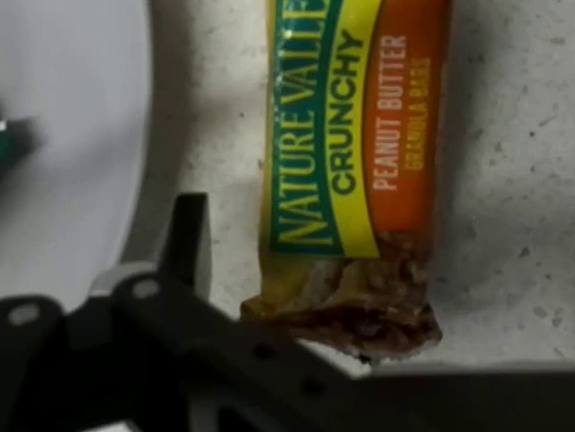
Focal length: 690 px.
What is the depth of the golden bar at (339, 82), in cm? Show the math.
Physical size ≈ 3.8 cm
Endpoints: (268, 79), (442, 88)
Size in the image = √((442 − 268)² + (88 − 79)²) = 174 px
Depth = focal length × physical size ÷ size in the image = 690 × 3.8 ÷ 174 = 15.1 cm
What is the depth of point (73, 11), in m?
0.163
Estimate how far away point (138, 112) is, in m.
0.160
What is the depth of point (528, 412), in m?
0.086
